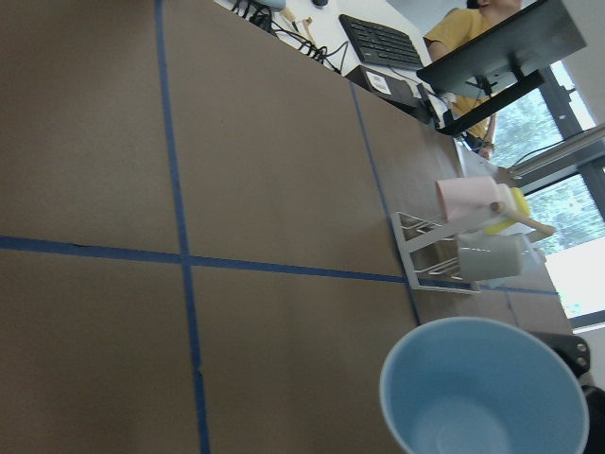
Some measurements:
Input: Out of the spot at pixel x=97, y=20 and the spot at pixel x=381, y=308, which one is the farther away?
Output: spot at pixel x=381, y=308
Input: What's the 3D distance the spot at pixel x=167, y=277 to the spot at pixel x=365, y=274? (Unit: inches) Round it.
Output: 14
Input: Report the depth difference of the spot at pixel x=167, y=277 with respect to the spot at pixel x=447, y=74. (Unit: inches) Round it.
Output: -27
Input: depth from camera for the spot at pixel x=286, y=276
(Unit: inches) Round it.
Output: 21
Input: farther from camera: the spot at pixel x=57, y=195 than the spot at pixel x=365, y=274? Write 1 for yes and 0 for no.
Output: 0
